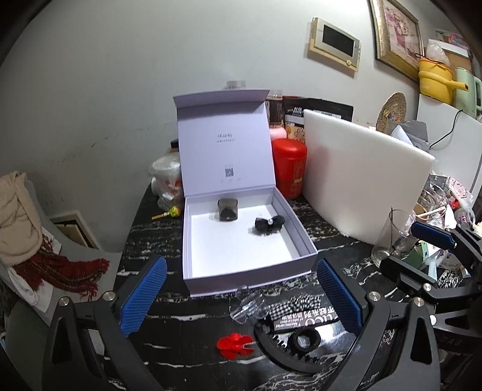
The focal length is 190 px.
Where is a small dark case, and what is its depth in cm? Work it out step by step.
Pixel: (227, 210)
Edge pixels: (227, 198), (227, 221)
Span in the image = 221 − 198 = 23 px
Real span ≈ 5.5 cm
Distance from the camera = focal length × real span / span in the image = 190 × 5.5 / 23 = 45.4 cm
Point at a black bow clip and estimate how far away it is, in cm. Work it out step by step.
Pixel: (269, 225)
Edge pixels: (254, 227), (284, 223)
Span in the image = √((284 − 254)² + (227 − 223)²) = 30 px
Real span ≈ 6.5 cm
Distance from the camera = focal length × real span / span in the image = 190 × 6.5 / 30 = 41.2 cm
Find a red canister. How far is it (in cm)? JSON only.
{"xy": [289, 168], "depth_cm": 44.4}
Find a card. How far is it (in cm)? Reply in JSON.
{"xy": [301, 313], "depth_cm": 23.7}
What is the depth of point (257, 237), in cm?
39.6
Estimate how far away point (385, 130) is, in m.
0.501
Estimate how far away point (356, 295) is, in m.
0.066
